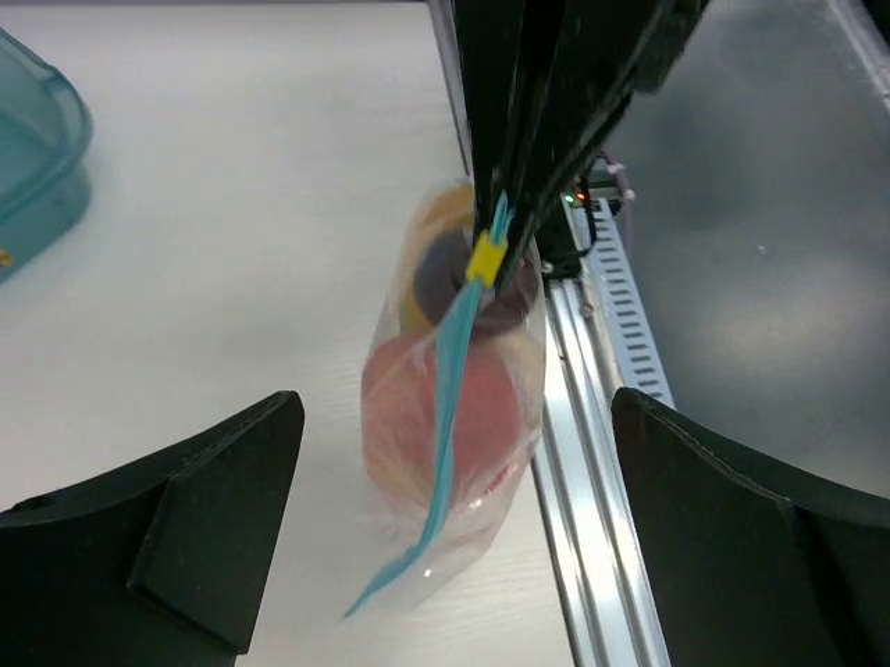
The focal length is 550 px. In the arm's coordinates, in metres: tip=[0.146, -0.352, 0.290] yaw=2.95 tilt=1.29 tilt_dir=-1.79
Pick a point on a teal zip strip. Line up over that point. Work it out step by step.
Teal zip strip: pixel (452, 346)
Spot straight below the gripper: (446, 437)
Gap right in the picture ≈ 0.001 m
Gap up in the picture ≈ 0.023 m
Picture right, in the arm's axes = (cos(yaw), sin(yaw)) = (cos(2.95), sin(2.95)) = (-0.982, 0.190)
Picture up, in the arm's axes = (-sin(yaw), cos(yaw)) = (-0.190, -0.982)
Move = gap right × picture right + gap up × picture up = 0.001 × (-0.982, 0.190) + 0.023 × (-0.190, -0.982) = (-0.005, -0.022) m
Target = tip + move = (0.146, -0.352) + (-0.005, -0.022) = (0.141, -0.374) m
Length of the move = √((-0.005)² + (-0.022)²) = 0.023 m
Already lined up (within 0.02 m)? 0.023 ≥ 0.02, so no
